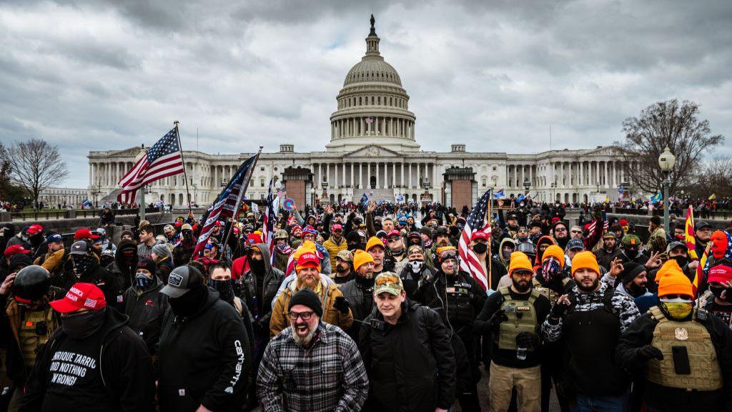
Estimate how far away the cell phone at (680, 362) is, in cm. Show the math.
Opposite edges: (679, 345), (683, 375)
Actual size across the line of sight ≈ 23.9 cm
Apparent size = √((683 − 679)² + (375 − 345)²) = 30 px
Focal length ≈ 500 px
Depth = focal length × actual size ÷ apparent size = 500 × 23.9 ÷ 30 = 398.3 cm
